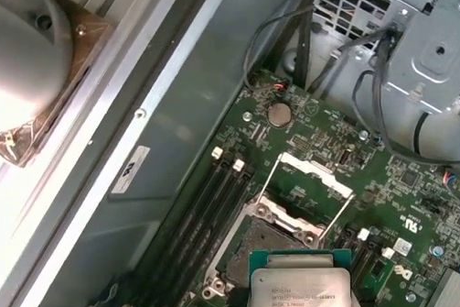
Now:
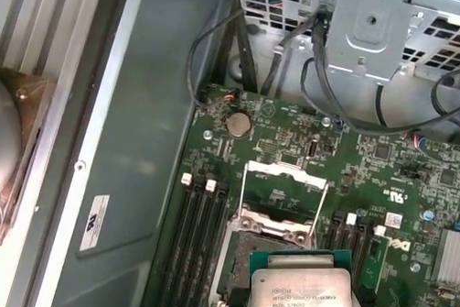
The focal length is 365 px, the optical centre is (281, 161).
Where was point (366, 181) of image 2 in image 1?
[386, 202]
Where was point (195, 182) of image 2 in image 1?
[224, 158]
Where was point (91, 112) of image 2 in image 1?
[164, 66]
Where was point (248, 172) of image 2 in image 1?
[279, 163]
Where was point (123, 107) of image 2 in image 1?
[188, 69]
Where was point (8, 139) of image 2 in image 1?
[57, 69]
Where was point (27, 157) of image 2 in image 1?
[70, 90]
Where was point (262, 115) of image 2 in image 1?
[303, 112]
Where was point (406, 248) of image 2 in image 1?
[407, 277]
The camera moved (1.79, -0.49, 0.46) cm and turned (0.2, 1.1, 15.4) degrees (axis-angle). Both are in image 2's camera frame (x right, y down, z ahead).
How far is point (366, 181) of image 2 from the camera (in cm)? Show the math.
Same point in image 1: (386, 202)
Lens distortion: small
Without the rotation = (386, 202) rotated by (-0.2, -1.1, -15.4) degrees = (386, 175)
Shift in x = 386 - 366 = 20 px
Pixels from centre = 386 - 281 = 105 px
Depth = (focal length * move right - pixels from centre * move ahead) / shift = (365 * 1.79 - 105 * 0.46) / 20 = (653.35 - 48.3) / 20 = 605.05 / 20 = 30.3 cm
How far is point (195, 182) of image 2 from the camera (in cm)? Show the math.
Same point in image 1: (224, 158)
Lens distortion: small
Without the rotation = (224, 158) rotated by (-0.2, -1.1, -15.4) degrees = (218, 175)
Shift in x = 218 - 195 = 23 px
Pixels from centre = 218 - 281 = -63 px
Depth = (focal length * move right - pixels from centre * move ahead) / shift = (365 * 1.79 - (-63) * 0.46) / 23 = (653.35 - (-28.98)) / 23 = 682.33 / 23 = 29.7 cm
